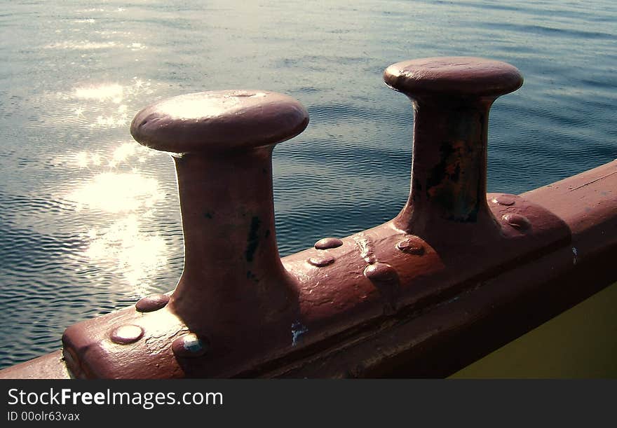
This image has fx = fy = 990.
Need the bollard cap at x=219, y=122's length. Give it in cm. A rough figure will do. Write numbers in words.
Twenty centimetres.
What is the length of the red bollard at x=449, y=141 at its widest or tallest, whichever is longer (cm)? A rough figure will do. Write numbers in words.
Twenty-six centimetres.
Now determine: the bollard cap at x=219, y=122 or the red bollard at x=449, y=141, which is farther from the camera?
The red bollard.
